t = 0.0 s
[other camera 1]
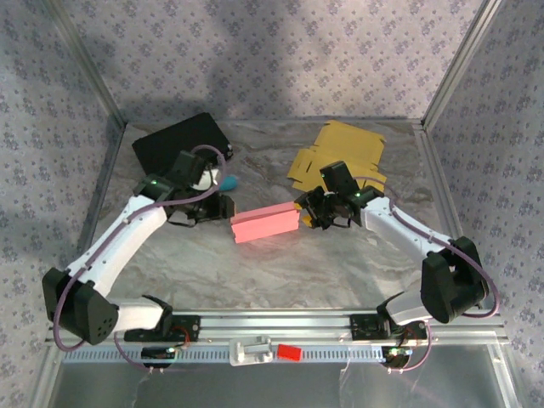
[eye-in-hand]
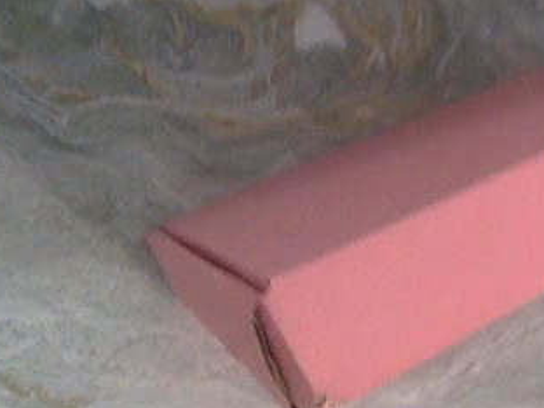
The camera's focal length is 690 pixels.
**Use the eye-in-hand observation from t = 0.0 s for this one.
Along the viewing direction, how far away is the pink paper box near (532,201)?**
14.7cm

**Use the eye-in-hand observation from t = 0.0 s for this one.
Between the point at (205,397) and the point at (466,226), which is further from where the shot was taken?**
The point at (205,397)

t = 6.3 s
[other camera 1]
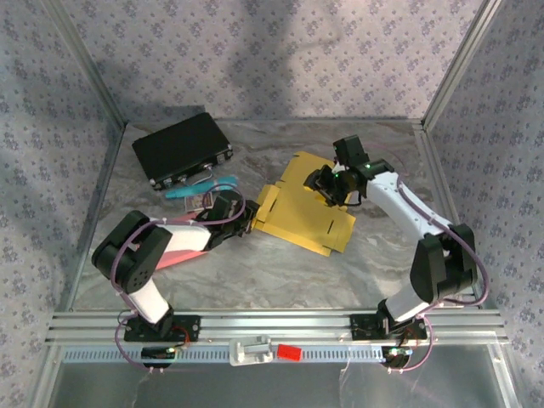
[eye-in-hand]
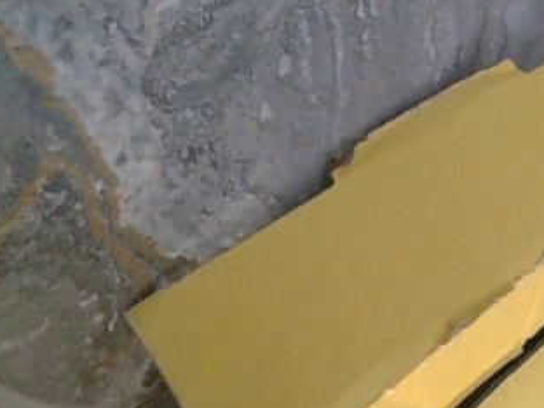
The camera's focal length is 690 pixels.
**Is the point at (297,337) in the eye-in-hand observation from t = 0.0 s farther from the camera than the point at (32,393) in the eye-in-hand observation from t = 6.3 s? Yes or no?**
Yes

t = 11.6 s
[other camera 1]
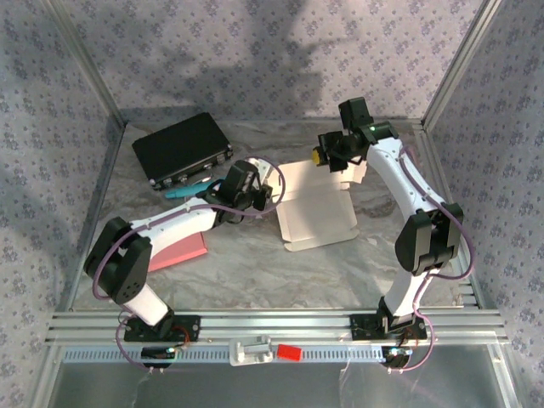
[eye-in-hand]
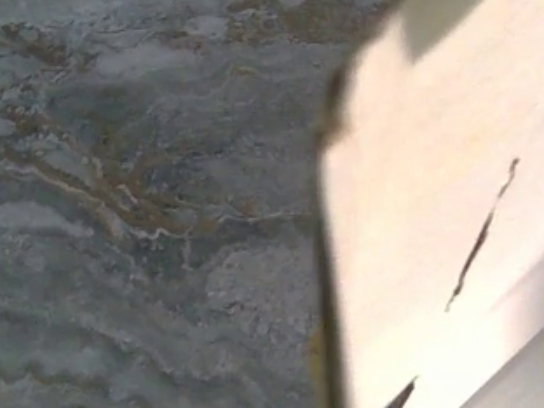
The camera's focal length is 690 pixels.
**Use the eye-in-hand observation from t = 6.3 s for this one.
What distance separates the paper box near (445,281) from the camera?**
11.1cm

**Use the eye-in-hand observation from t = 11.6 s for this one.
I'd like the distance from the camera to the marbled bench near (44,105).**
27.7cm

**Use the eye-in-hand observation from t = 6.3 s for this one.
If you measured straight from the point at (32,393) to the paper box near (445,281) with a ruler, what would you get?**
6.4cm

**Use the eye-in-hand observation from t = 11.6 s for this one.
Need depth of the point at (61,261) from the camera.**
24.6cm

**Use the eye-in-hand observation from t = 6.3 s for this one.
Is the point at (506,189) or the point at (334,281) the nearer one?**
The point at (334,281)

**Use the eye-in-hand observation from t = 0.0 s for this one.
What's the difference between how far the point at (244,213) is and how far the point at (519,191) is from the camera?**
6.6cm

